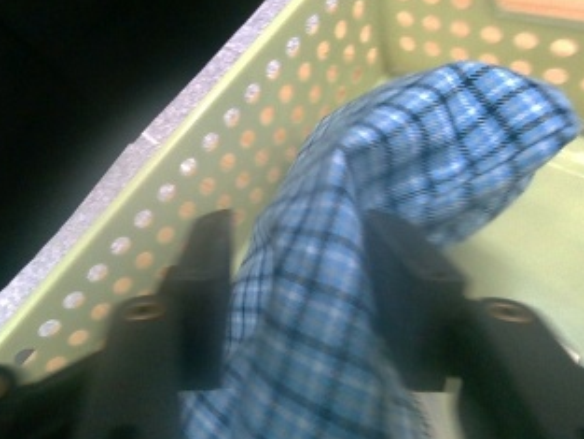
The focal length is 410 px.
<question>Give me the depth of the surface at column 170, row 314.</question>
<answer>~6.8 centimetres</answer>
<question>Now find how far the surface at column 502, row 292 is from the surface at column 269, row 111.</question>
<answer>~13.0 centimetres</answer>
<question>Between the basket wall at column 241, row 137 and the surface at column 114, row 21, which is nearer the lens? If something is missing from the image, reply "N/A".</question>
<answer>the basket wall at column 241, row 137</answer>
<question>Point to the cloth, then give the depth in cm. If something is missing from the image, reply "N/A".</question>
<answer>column 428, row 137, 11.6 centimetres</answer>
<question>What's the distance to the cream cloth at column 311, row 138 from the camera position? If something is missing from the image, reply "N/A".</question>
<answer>N/A</answer>
